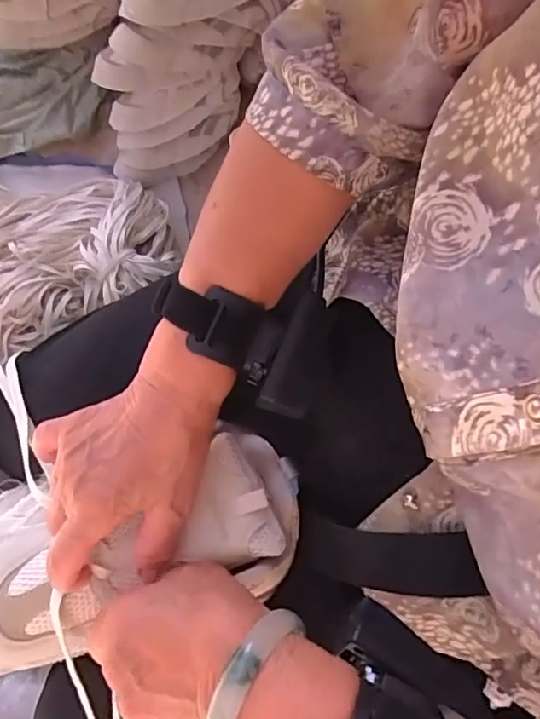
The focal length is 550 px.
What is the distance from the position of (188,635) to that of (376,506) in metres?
0.120

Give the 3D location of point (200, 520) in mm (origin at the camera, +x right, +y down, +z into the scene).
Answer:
(-41, 95, 333)

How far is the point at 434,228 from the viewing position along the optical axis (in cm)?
21.3

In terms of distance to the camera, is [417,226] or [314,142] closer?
[417,226]

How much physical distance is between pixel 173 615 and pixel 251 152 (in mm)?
232

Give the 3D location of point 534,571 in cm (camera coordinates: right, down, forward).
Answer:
(9.7, 7.7, 21.1)

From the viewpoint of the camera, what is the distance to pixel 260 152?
26.8cm

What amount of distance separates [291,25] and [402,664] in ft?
1.049

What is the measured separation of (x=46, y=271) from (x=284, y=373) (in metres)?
0.547

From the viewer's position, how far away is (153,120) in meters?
0.776

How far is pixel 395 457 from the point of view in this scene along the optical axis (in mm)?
310

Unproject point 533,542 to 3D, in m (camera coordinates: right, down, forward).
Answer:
(0.097, 0.067, 0.211)

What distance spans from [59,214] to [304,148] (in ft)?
1.966

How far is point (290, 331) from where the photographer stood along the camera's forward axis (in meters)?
0.312

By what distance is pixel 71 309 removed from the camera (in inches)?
29.25

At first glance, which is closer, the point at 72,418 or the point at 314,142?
the point at 314,142

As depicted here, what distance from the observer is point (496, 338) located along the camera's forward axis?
20.3 cm

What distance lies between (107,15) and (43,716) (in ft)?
3.151

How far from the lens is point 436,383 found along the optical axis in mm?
217

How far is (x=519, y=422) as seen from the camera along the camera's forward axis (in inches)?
7.62

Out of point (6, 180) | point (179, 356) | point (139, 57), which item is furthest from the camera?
point (6, 180)

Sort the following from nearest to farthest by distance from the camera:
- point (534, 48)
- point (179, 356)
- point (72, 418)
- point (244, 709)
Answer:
point (534, 48), point (244, 709), point (179, 356), point (72, 418)

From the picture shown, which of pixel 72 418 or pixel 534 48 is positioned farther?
pixel 72 418
